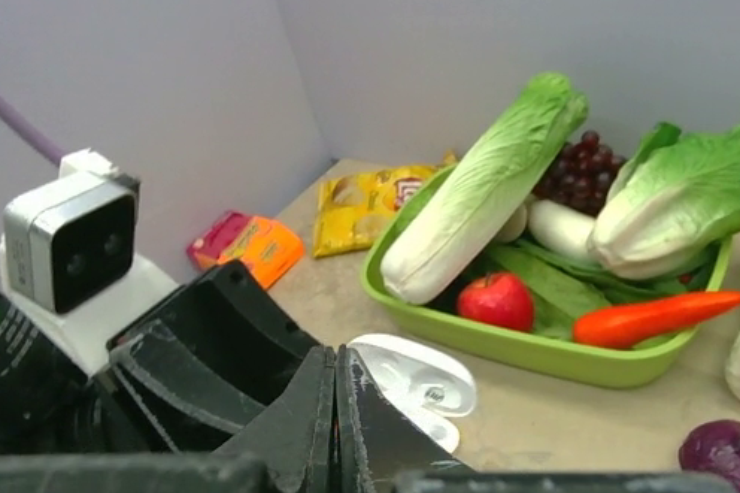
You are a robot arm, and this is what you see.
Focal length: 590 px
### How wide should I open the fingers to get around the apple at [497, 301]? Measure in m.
0.070 m

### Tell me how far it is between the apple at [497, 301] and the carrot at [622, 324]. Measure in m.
0.116 m

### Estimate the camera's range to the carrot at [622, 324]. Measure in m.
0.517 m

